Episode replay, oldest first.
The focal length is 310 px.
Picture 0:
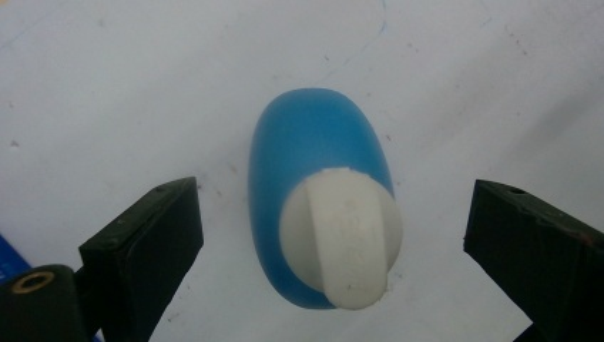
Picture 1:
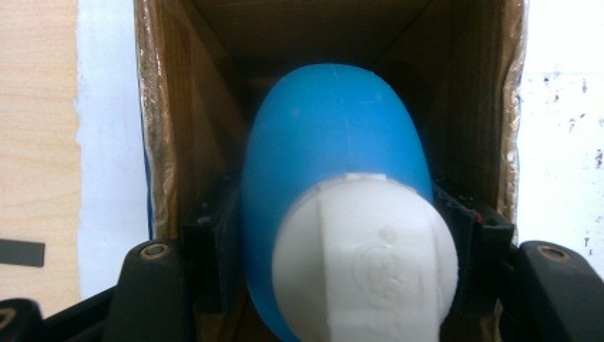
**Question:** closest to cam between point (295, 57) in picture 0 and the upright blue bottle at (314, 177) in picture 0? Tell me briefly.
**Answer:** Closer: the upright blue bottle at (314, 177) in picture 0

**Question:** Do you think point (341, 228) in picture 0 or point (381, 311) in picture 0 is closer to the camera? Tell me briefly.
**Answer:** Point (341, 228) in picture 0 is the nearer one.

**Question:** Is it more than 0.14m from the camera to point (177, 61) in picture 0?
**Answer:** Yes

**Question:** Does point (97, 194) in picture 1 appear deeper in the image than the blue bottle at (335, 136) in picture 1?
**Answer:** Yes

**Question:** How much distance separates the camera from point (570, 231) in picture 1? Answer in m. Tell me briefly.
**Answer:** That's 0.254m.

